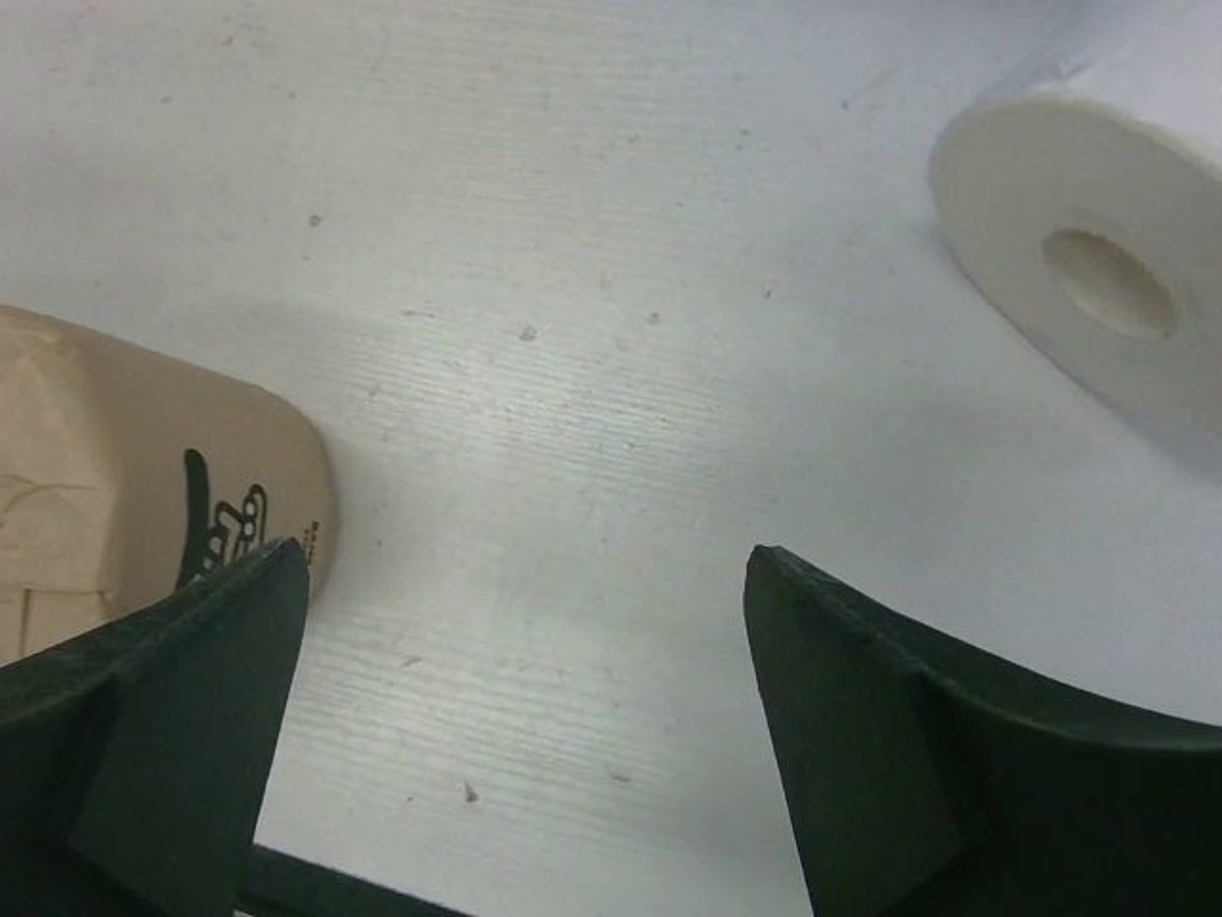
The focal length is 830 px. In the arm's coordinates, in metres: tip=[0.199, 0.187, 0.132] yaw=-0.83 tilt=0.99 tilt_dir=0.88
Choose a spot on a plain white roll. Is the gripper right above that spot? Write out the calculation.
Plain white roll: at (1144, 170)
Where the gripper would land: (607, 553)
Gap right in the picture ≈ 0.121 m
Gap up in the picture ≈ 0.078 m
Picture right, in the arm's axes = (cos(yaw), sin(yaw)) = (cos(-0.83), sin(-0.83)) = (0.675, -0.738)
Picture up, in the arm's axes = (-sin(yaw), cos(yaw)) = (0.738, 0.675)
Move = gap right * picture right + gap up * picture up = 0.121 * (0.675, -0.738) + 0.078 * (0.738, 0.675) = (0.139, -0.037) m
Goal = tip + move = (0.199, 0.187) + (0.139, -0.037) = (0.338, 0.150) m
Length of the move = sqrt(0.139^2 + (-0.037)^2) = 0.144 m
Lined up (within 0.02 m)? 0.144 >= 0.02, so no
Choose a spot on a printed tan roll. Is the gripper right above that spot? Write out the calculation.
Printed tan roll: at (20, 472)
Where the gripper would land: (607, 553)
Gap right in the picture ≈ -0.120 m
Gap up in the picture ≈ 0.017 m
Picture right, in the arm's axes = (cos(yaw), sin(yaw)) = (cos(-0.83), sin(-0.83)) = (0.675, -0.738)
Picture up, in the arm's axes = (-sin(yaw), cos(yaw)) = (0.738, 0.675)
Move = gap right * picture right + gap up * picture up = -0.120 * (0.675, -0.738) + 0.017 * (0.738, 0.675) = (-0.068, 0.100) m
Goal = tip + move = (0.199, 0.187) + (-0.068, 0.100) = (0.131, 0.287) m
Length of the move = sqrt((-0.068)^2 + 0.100^2) = 0.121 m
Lined up (within 0.02 m)? 0.121 >= 0.02, so no
